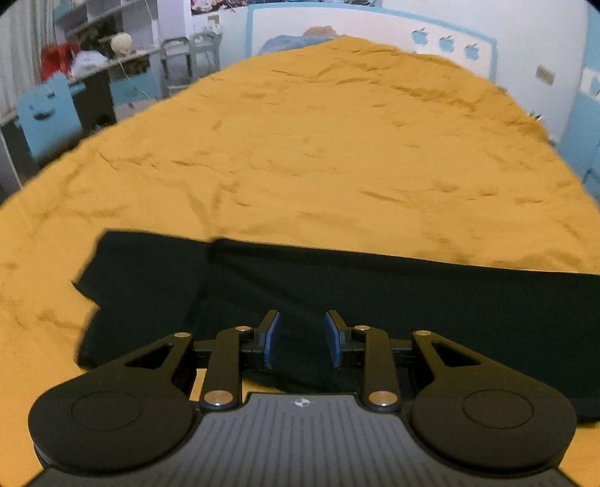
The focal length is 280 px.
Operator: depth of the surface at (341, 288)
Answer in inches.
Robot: 11.4 in.
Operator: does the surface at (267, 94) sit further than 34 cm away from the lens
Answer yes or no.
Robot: Yes.
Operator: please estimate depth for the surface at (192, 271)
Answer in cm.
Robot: 30.1 cm.
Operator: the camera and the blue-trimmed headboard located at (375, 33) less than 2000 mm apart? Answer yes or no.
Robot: Yes.
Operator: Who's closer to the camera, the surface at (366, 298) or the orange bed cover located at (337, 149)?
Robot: The surface at (366, 298).
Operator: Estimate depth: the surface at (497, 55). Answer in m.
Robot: 1.162 m.
